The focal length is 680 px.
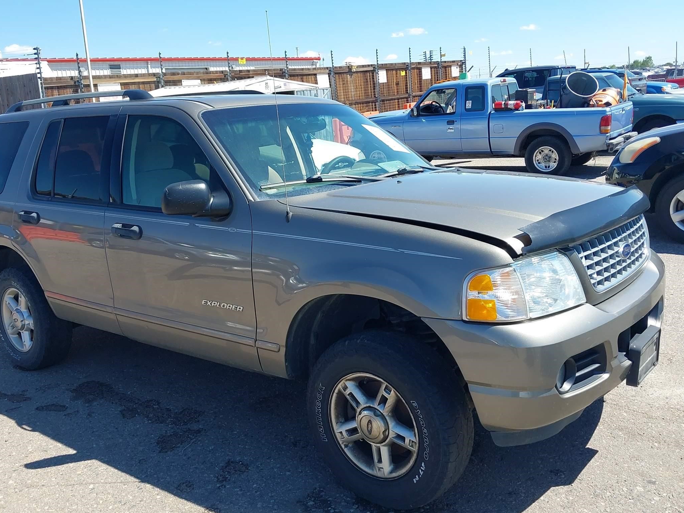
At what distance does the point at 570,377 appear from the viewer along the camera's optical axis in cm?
287

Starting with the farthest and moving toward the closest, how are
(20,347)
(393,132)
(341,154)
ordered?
1. (393,132)
2. (20,347)
3. (341,154)

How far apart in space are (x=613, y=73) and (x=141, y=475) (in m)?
17.0

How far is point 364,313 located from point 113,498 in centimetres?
156

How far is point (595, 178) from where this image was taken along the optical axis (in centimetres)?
1214

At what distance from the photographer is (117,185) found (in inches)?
165

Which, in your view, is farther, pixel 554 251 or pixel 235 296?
pixel 235 296

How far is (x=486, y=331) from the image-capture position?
2.75 metres

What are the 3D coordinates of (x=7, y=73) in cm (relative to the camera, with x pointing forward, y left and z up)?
(3282, 1670, 915)

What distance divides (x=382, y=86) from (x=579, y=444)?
943 inches

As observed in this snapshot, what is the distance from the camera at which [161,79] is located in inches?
795

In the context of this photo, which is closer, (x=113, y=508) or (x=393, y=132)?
(x=113, y=508)

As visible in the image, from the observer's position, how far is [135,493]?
3.41 meters

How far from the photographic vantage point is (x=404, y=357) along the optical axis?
9.62 feet

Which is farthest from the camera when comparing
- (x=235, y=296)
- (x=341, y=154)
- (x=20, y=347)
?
(x=20, y=347)

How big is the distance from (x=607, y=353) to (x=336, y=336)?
4.27 feet

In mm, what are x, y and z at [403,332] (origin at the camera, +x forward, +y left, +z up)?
(3186, -283, -354)

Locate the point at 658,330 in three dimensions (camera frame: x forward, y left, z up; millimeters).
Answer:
(3444, -1562, -365)

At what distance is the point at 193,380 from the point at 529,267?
2799 millimetres

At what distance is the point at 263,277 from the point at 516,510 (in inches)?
62.7

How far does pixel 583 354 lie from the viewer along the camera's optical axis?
9.62 ft

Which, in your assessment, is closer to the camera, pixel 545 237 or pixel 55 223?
pixel 545 237

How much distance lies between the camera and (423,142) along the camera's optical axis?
13370mm
